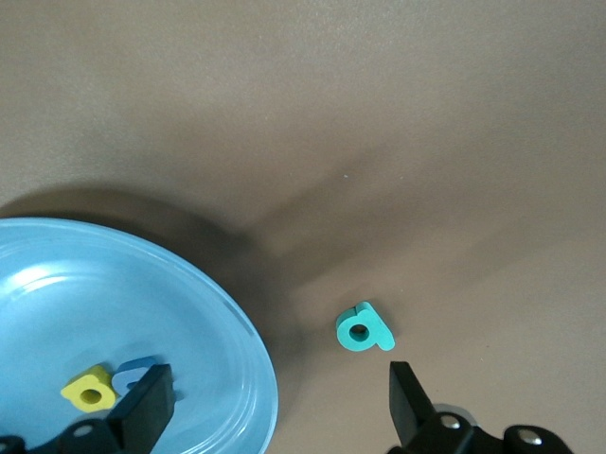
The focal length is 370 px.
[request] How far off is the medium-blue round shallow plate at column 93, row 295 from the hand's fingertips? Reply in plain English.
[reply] The gap is 103 mm.
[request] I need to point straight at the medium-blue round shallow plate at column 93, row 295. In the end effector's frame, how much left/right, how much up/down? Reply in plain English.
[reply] It's 97 mm to the left and 28 mm up in the gripper's frame.
